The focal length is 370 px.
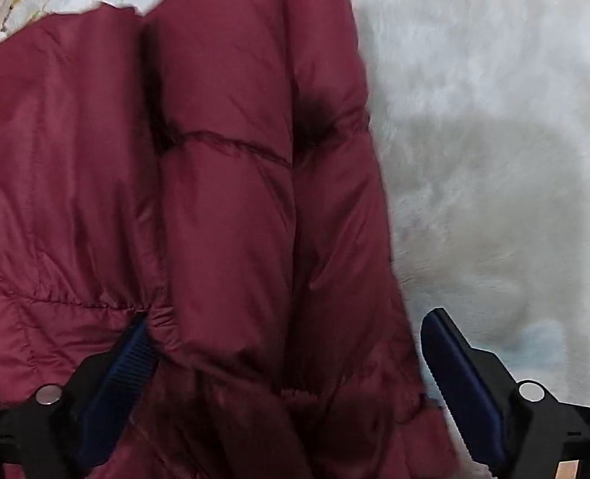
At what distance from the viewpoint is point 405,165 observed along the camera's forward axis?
119mm

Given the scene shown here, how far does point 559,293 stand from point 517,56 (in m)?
0.082

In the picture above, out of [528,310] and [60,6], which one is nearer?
[528,310]

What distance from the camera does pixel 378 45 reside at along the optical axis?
0.124 m

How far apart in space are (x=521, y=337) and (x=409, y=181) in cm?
6.5

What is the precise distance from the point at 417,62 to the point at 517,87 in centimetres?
3.8

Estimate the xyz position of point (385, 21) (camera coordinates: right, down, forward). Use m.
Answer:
(0.036, -0.084, 0.122)

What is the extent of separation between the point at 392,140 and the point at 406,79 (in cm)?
2.4

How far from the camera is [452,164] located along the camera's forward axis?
11.2 centimetres

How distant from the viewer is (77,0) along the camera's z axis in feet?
0.835

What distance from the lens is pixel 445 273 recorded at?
0.372 feet

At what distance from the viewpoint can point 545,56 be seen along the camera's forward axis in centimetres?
9.6

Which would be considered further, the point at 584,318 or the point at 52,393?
the point at 584,318

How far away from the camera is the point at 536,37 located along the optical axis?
97 millimetres

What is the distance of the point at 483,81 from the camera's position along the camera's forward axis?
0.351ft

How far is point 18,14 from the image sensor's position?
30.9cm

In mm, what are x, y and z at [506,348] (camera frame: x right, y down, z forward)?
(70, 37, 105)

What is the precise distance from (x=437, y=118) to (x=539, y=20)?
2.34 inches

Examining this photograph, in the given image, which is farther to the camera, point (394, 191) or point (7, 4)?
point (7, 4)

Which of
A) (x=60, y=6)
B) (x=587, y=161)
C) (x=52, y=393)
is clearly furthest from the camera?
(x=60, y=6)

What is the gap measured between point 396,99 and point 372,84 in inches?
0.44

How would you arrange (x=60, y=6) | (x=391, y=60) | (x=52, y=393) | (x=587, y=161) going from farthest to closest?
(x=60, y=6) > (x=391, y=60) > (x=587, y=161) > (x=52, y=393)

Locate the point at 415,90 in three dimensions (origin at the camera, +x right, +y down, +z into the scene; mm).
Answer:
(43, -52, 118)
